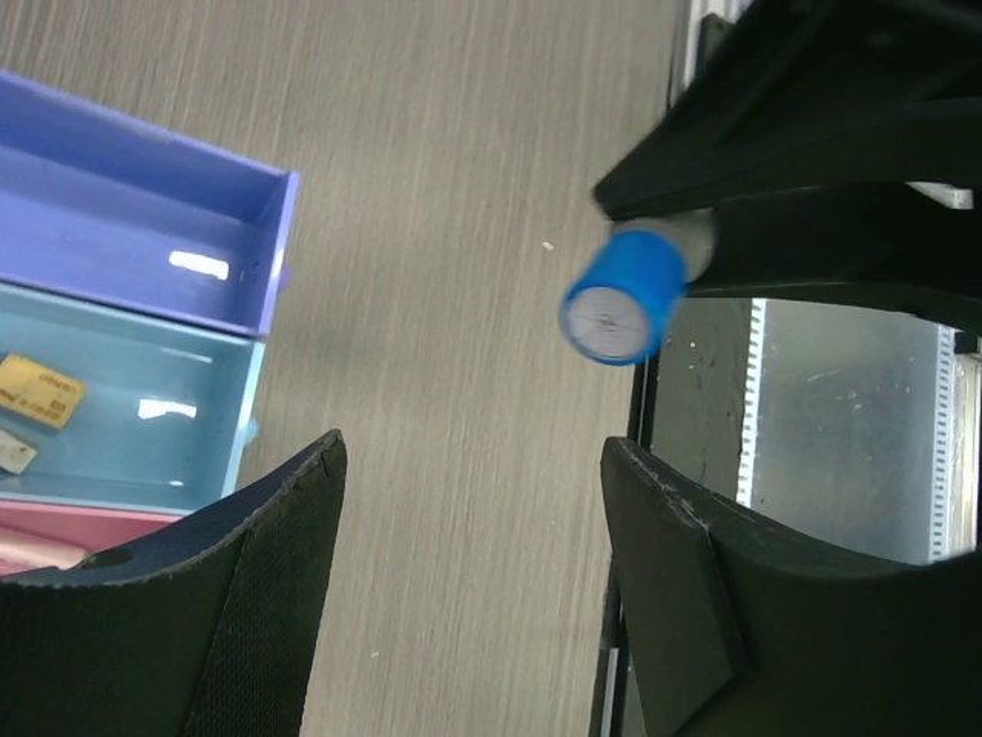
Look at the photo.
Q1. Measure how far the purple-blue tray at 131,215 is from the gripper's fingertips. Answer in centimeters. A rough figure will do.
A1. 24 centimeters

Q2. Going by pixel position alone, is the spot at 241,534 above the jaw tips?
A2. no

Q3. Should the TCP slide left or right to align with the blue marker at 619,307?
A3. right

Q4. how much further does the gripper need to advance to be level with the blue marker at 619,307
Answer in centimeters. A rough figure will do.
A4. 3 centimeters

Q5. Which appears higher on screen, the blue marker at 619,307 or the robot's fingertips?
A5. the blue marker at 619,307

